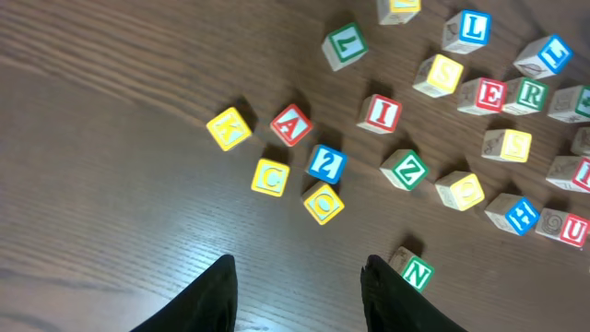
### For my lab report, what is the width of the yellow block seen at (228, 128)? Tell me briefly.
3.1 cm, roughly.

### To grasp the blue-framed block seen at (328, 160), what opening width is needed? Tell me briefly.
Close to 3.4 cm.

